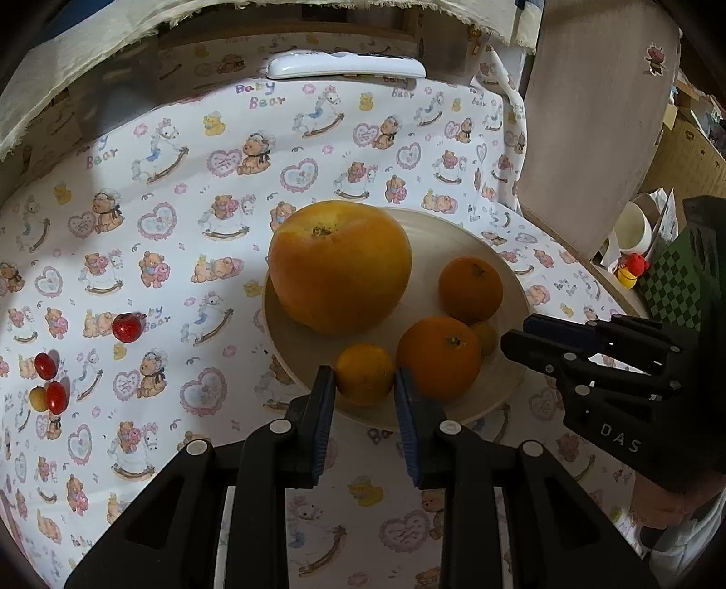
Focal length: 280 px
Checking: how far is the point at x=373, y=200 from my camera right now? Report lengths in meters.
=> around 0.291 m
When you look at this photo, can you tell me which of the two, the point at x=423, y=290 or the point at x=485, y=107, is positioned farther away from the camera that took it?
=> the point at x=485, y=107
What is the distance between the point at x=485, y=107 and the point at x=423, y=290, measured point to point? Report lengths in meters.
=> around 0.279 m
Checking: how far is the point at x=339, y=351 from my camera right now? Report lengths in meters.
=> around 0.172 m
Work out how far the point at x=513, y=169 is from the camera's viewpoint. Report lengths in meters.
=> around 0.336 m
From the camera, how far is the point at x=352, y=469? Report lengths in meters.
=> around 0.138 m
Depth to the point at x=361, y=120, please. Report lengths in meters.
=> around 0.217 m
